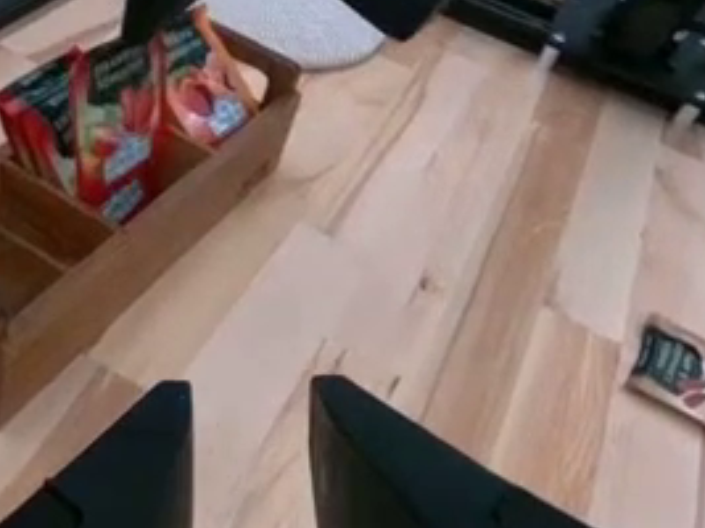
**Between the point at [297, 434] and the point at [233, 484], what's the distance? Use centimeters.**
3.9 centimeters

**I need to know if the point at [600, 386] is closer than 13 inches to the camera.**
No

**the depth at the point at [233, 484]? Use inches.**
13.0 inches

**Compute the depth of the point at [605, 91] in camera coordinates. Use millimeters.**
695 millimeters

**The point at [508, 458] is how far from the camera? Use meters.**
0.389 meters

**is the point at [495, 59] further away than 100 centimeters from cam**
No

